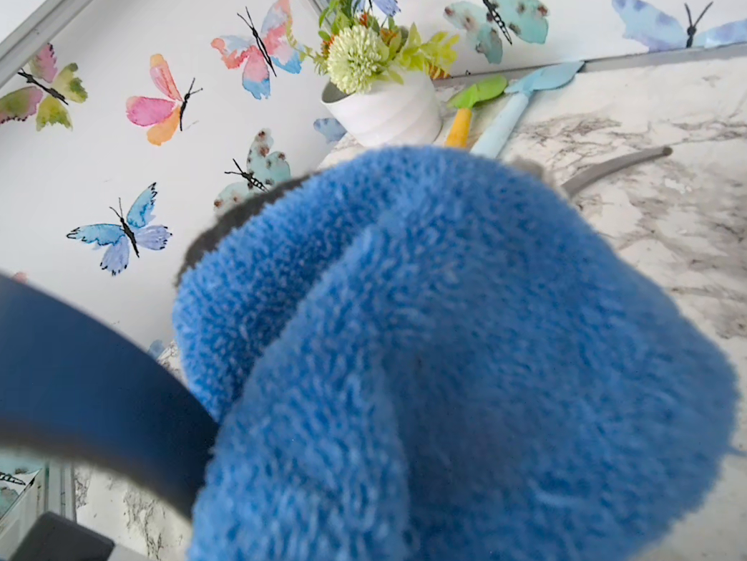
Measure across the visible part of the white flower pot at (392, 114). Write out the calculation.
Actual size ~ 12.0 cm
Edge pixels: (338, 119), (437, 104)
Size in pixels = sqrt((437 - 338)**2 + (119 - 104)**2) = 100 px
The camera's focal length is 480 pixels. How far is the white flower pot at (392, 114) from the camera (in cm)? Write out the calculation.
Depth = focal length * actual size / size in pixels = 480 * 12.0 / 100 = 57.6 cm
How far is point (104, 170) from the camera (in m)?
0.700
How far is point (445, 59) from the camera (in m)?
0.481
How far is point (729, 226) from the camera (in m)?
0.305
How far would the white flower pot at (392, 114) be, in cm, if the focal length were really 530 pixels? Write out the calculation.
Depth = focal length * actual size / size in pixels = 530 * 12.0 / 100 = 63.6 cm
